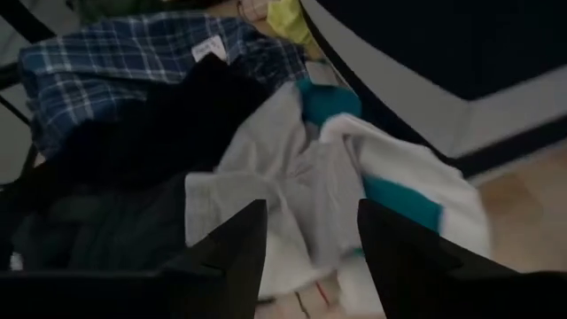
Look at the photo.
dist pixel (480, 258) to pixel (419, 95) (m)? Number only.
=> 0.151
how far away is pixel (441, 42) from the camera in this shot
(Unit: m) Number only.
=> 0.143
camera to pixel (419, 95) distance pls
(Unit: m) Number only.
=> 0.191
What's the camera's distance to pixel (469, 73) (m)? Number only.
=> 0.139
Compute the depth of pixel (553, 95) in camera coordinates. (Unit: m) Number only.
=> 0.170
